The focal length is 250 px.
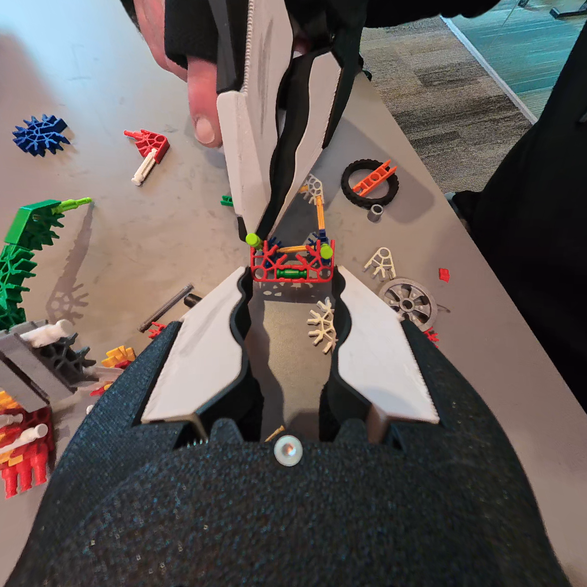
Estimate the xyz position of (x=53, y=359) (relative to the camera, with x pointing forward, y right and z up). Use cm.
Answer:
(8.7, -8.5, -2.3)

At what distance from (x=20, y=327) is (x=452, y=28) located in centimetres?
249.1

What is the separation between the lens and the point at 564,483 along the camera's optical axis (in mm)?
138

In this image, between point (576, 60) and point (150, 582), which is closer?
point (150, 582)

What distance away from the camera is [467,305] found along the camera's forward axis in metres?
0.171

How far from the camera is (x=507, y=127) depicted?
129.1cm

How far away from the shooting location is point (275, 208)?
0.134 metres

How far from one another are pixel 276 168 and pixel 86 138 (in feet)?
0.584

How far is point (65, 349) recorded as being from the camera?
0.307ft

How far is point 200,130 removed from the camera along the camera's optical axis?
4.70 inches

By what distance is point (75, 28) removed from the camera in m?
0.243

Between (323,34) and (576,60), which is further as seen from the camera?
(576,60)

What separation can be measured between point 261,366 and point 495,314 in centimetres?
16.2

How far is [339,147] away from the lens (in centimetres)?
21.3

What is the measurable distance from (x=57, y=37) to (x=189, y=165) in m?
0.207

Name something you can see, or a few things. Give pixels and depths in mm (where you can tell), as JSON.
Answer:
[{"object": "grey table", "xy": [143, 247], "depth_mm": 170}, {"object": "orange strut", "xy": [374, 178], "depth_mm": 196}, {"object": "white snowflake connector", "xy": [322, 325], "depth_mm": 154}, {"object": "grey spoked wheel", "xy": [408, 303], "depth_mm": 164}, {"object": "small grey ring", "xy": [376, 212]}, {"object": "tall green model", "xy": [22, 254], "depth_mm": 127}]

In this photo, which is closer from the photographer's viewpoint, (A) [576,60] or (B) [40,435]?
(B) [40,435]

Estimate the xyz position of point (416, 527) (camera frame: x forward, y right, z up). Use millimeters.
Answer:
(41, 21, -39)
